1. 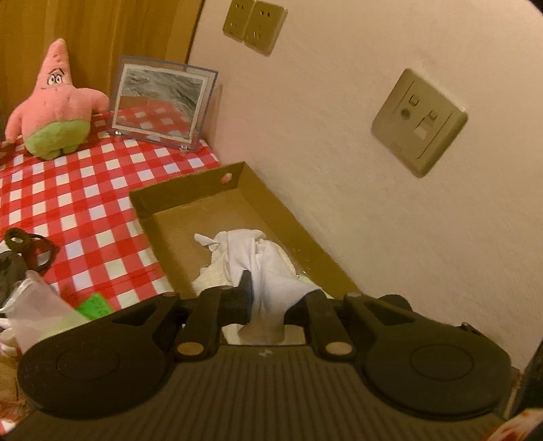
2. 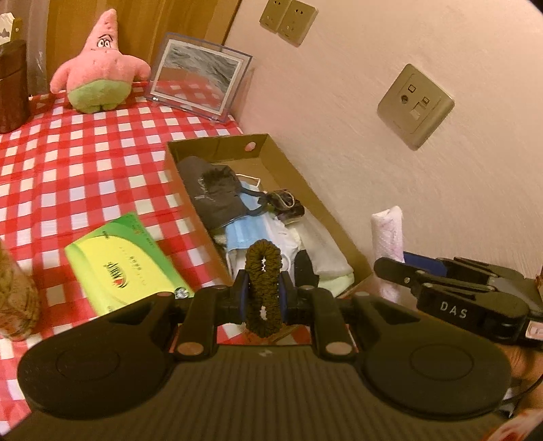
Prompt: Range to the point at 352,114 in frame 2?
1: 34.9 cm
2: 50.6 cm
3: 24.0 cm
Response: 1

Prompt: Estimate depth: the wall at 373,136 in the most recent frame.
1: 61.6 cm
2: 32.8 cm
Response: 2

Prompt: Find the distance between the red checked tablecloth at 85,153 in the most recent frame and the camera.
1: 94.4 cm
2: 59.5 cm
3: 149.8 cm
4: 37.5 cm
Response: 4

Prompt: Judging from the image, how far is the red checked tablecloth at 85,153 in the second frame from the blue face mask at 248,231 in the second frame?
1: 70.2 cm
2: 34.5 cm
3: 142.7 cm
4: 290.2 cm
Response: 2

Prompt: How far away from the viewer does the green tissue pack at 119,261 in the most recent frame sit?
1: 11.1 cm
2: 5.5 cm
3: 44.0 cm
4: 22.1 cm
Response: 4

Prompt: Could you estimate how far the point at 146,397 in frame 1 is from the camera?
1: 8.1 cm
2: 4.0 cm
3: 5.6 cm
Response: 2

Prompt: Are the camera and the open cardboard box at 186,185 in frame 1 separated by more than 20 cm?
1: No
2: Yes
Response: 2

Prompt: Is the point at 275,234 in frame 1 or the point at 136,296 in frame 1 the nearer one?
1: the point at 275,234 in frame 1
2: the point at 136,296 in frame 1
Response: 2

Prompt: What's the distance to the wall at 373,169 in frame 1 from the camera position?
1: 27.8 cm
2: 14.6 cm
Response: 1

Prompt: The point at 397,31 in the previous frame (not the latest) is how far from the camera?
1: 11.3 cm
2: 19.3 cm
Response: 2

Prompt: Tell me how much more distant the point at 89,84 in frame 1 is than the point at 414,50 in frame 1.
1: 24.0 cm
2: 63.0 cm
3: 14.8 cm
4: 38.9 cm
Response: 1

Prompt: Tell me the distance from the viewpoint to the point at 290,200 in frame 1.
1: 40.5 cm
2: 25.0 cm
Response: 1

